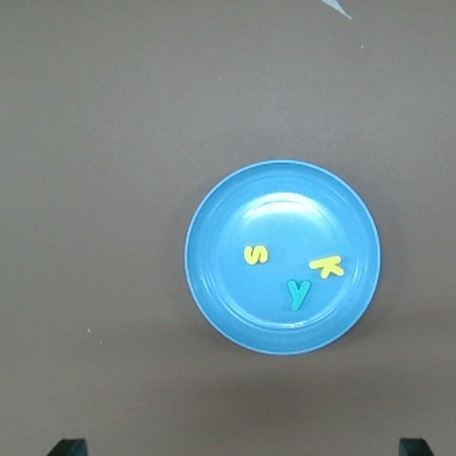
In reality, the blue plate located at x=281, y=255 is 196mm wide.
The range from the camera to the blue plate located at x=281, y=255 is 549mm.
